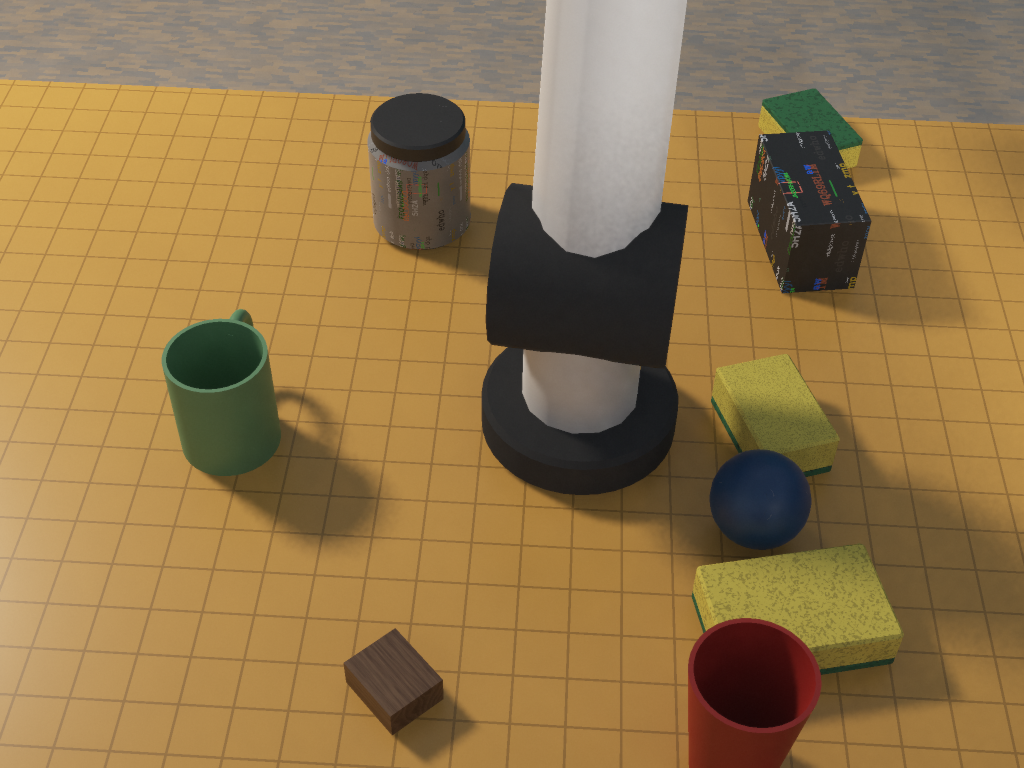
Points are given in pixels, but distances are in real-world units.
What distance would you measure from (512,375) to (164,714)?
0.333 meters

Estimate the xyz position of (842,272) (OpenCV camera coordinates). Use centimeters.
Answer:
(26.3, -8.9, 109.2)

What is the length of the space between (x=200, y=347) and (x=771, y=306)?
0.446 metres

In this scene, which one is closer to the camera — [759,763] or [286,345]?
[759,763]

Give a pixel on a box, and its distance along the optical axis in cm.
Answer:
(807, 211), 106.2 cm

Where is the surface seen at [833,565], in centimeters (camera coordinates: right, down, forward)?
(20.5, 11.6, 87.7)

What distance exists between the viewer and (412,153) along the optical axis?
105.9 cm

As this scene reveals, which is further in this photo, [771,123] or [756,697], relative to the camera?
[771,123]

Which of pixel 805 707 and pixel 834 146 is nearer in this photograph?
pixel 805 707

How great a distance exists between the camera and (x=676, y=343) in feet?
3.481

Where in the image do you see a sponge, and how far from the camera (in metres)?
(808, 603), 0.856 metres

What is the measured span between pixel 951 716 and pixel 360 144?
0.703m

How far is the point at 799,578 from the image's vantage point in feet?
2.851

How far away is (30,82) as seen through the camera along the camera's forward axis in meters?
1.293

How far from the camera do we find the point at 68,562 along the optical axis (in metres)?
0.909

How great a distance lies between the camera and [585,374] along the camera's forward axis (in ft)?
2.973

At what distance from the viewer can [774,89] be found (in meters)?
2.356

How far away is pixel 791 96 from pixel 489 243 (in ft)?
1.061

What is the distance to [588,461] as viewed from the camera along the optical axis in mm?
931
